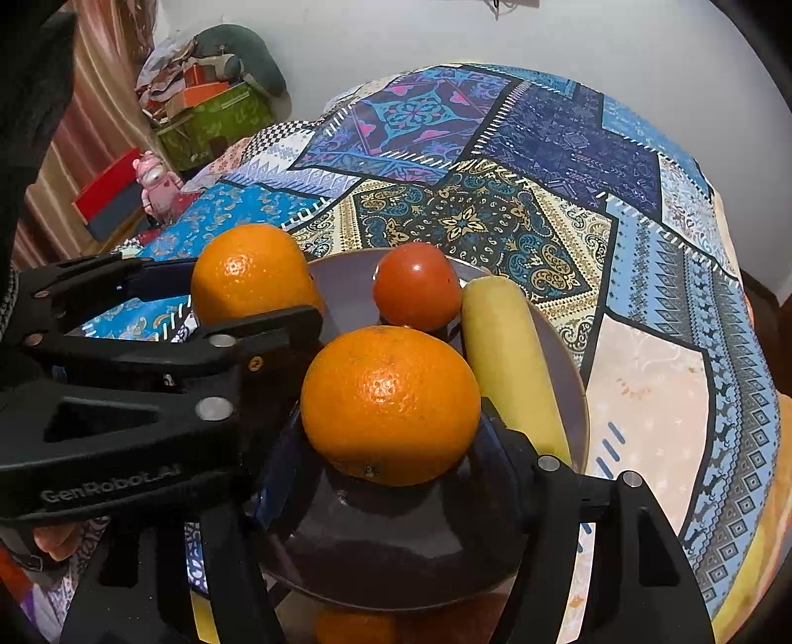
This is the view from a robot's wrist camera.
Which way should the gripper drift, left or right, to bump into the pink toy at (161, 184)? Answer: left
If the arm carries something sideways from the small orange at (391, 403) to the pink toy at (161, 184), which direction does it move across the picture, right or left? Answer: left
If the photo is cropped starting at the upper edge, would the small orange at (391, 403) be removed before the red tomato at (416, 283)? Answer: no
If the camera's far clipping plane were pulled steadily inward, which of the red tomato at (416, 283) or the small orange at (391, 403) would get clipped first? Answer: the red tomato
